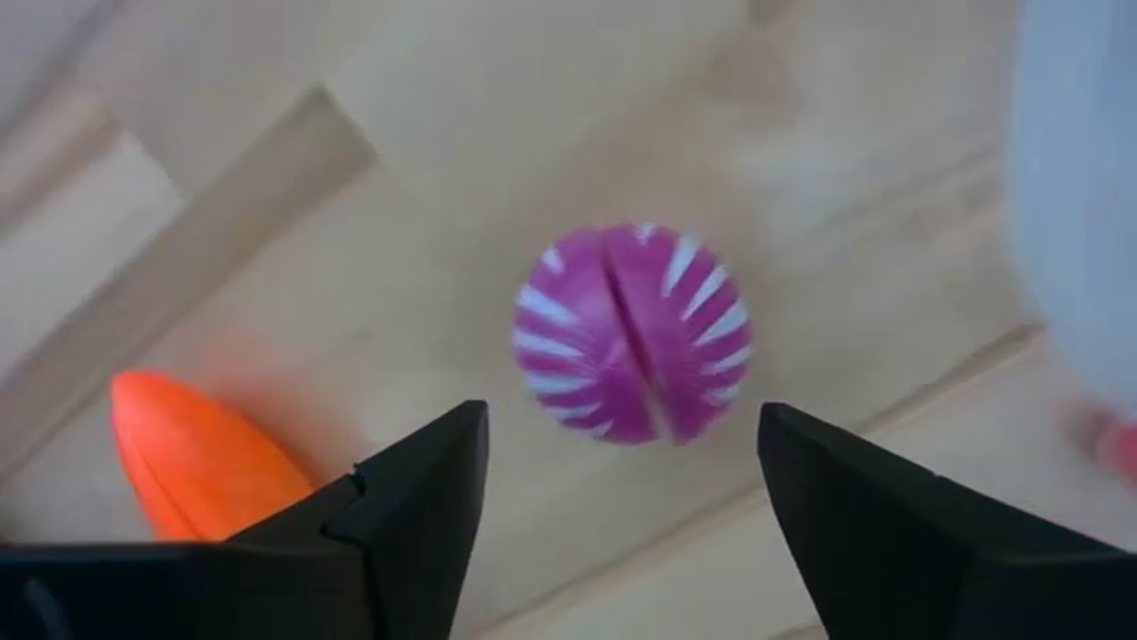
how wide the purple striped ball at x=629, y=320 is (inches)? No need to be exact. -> approx. 2 inches
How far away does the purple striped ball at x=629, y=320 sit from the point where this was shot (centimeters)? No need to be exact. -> approx. 13 centimeters
